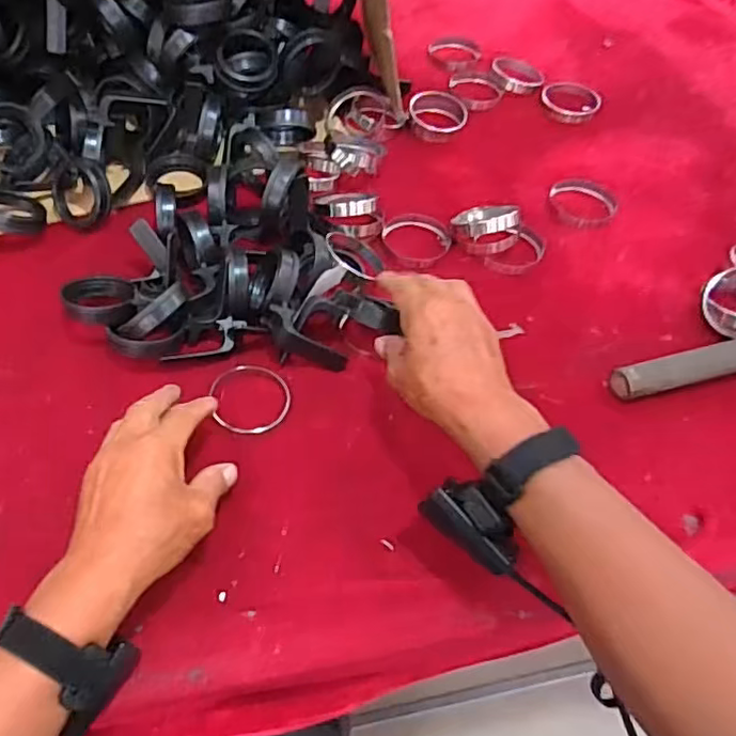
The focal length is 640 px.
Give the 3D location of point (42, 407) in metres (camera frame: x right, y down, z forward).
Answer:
(-0.281, 0.034, 0.508)

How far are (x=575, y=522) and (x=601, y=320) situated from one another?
1.022 feet

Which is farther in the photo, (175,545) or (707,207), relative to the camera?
(707,207)

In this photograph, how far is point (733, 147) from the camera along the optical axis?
2.616ft

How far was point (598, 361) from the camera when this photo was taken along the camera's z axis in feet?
2.013

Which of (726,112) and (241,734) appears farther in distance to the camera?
(726,112)

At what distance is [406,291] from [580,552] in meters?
0.229

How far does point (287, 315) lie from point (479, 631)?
29.1cm

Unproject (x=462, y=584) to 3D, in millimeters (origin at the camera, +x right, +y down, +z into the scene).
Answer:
(65, 160, 480)

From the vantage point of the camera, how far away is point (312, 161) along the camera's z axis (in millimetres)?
714

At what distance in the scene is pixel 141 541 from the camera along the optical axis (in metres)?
0.368

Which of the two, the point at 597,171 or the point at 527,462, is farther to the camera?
the point at 597,171

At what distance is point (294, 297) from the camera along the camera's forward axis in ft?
1.904

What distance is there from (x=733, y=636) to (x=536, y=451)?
135mm

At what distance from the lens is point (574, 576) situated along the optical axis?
0.377m

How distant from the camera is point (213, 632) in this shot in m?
0.431

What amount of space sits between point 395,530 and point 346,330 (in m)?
0.200

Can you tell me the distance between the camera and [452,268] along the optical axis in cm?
67.1

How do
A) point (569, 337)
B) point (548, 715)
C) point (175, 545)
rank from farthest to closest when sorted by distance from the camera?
point (548, 715)
point (569, 337)
point (175, 545)

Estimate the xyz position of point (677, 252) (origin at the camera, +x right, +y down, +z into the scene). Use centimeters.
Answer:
(29.8, -11.1, 70.8)

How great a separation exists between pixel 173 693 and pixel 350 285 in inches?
15.04

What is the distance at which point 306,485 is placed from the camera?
512 mm

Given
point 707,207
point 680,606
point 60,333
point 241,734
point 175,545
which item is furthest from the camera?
point 707,207
